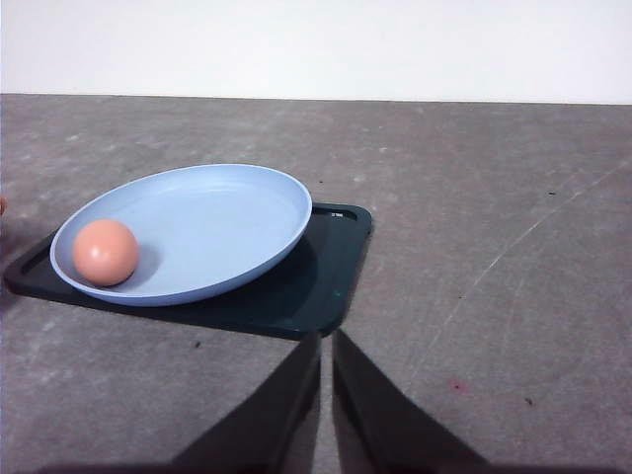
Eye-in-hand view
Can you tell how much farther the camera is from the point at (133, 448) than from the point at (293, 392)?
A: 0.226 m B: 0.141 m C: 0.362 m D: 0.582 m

B

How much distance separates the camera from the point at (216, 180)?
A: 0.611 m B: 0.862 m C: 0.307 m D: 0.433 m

D

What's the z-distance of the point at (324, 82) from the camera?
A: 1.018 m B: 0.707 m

B

